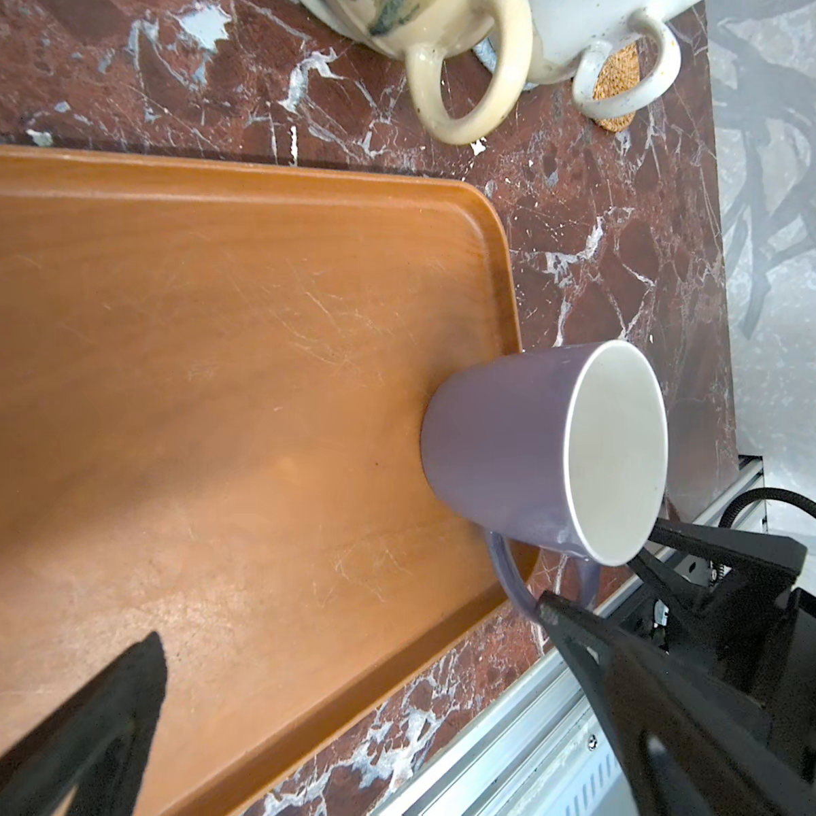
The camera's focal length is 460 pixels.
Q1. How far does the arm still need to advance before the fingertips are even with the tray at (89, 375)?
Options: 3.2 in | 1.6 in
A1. 3.2 in

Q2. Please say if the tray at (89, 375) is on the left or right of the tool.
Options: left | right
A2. left

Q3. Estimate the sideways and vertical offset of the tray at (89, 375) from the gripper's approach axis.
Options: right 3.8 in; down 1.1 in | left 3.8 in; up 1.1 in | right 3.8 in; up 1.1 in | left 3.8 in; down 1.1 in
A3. left 3.8 in; up 1.1 in

